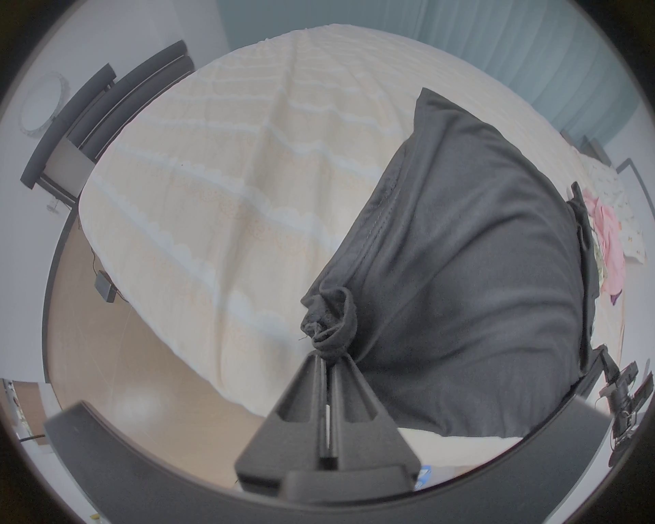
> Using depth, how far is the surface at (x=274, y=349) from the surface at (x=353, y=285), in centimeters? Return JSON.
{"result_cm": 6.9}
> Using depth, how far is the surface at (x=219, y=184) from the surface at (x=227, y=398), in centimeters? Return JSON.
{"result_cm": 18.6}
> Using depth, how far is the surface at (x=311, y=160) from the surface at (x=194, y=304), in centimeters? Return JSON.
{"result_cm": 15.9}
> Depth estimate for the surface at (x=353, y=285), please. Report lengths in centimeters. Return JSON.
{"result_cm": 10.4}
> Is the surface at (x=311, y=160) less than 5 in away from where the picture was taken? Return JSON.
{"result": false}
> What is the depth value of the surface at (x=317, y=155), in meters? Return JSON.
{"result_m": 0.153}
